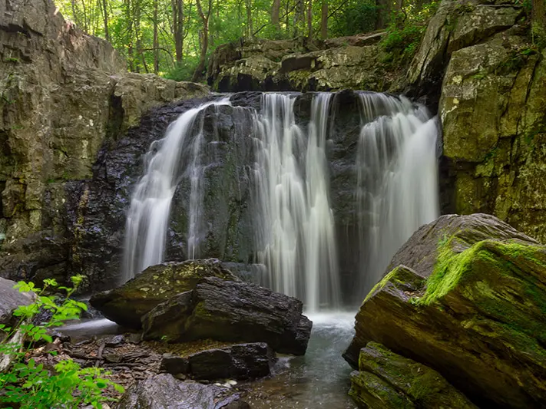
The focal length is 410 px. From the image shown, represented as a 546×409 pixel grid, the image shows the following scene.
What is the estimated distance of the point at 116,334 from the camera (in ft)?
22.4

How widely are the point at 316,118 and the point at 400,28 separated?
6.40m

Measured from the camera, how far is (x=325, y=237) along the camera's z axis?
999cm

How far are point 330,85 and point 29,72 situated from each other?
29.4 feet

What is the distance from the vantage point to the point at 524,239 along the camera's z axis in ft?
13.9

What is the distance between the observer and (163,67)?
24824 millimetres

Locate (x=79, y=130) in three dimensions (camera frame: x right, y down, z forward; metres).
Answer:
(-5.56, -2.12, 11.81)

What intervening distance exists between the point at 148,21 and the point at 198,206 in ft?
62.1

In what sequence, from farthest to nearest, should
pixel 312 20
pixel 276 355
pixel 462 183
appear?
pixel 312 20, pixel 462 183, pixel 276 355

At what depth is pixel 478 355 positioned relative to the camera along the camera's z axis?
333cm

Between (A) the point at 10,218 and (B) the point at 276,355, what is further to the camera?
(A) the point at 10,218

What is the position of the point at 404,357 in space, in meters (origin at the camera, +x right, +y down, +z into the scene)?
(1.31, 1.53, 4.03)

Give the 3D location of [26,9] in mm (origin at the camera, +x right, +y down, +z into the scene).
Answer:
(-6639, -5258, 11109)

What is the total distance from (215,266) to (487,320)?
4495 millimetres

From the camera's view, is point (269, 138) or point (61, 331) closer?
point (61, 331)

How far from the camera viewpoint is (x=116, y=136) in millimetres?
12136

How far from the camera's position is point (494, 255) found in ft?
10.8

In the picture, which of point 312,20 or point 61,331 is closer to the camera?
point 61,331

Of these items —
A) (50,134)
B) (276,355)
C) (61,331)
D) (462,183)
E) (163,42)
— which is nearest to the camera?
(276,355)

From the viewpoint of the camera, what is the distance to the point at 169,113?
12.4m

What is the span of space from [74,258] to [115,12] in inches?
766

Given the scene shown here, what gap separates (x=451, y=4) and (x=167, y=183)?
8.82 metres

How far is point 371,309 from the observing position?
4209 millimetres
